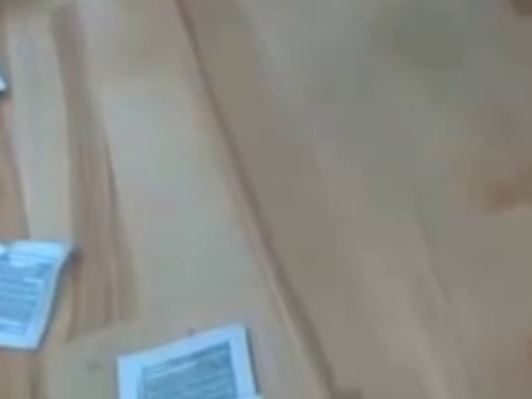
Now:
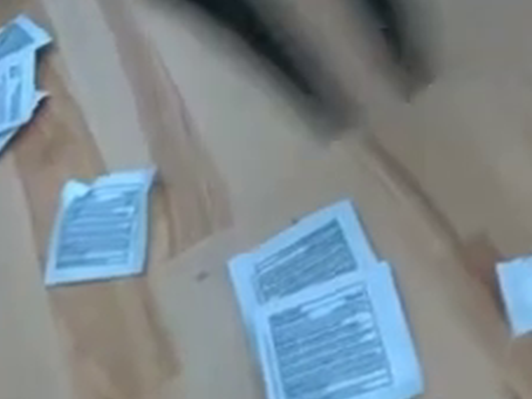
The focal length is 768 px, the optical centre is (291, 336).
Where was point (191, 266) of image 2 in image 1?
[84, 354]
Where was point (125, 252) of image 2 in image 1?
[25, 324]
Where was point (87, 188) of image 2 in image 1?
[4, 250]
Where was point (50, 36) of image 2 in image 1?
[4, 84]
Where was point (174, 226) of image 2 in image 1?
[78, 309]
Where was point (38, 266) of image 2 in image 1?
out of view
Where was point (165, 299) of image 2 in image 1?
[52, 381]
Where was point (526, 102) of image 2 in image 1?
[424, 268]
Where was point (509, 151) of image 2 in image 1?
[399, 313]
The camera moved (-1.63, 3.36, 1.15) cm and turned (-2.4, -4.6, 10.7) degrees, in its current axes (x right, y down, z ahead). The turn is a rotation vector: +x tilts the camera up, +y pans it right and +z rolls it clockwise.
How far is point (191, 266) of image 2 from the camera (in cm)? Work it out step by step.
Same point in image 1: (84, 354)
Lens distortion: small
Corrected for the turn = (84, 354) rotated by (2.4, 4.6, -10.7) degrees = (153, 354)
Disparity in y = 354 − 266 = 88 px
Pixels from centre = 354 − 336 = 18 px
Depth = (focal length × move down − pixels from centre × move ahead) / disparity = (768 × 3.36 − 18 × 1.15) / 88 = (2580.48 − 20.7) / 88 = 2559.78 / 88 = 29.1 cm
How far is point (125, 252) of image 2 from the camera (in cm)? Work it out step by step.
Same point in image 1: (25, 324)
Lens distortion: small
Corrected for the turn = (25, 324) rotated by (2.4, 4.6, -10.7) degrees = (91, 335)
Disparity in y = 335 − 252 = 83 px
Pixels from centre = 335 − 336 = -1 px
Depth = (focal length × move down − pixels from centre × move ahead) / disparity = (768 × 3.36 − (-1) × 1.15) / 83 = (2580.48 − (-1.15)) / 83 = 2581.63 / 83 = 31.1 cm
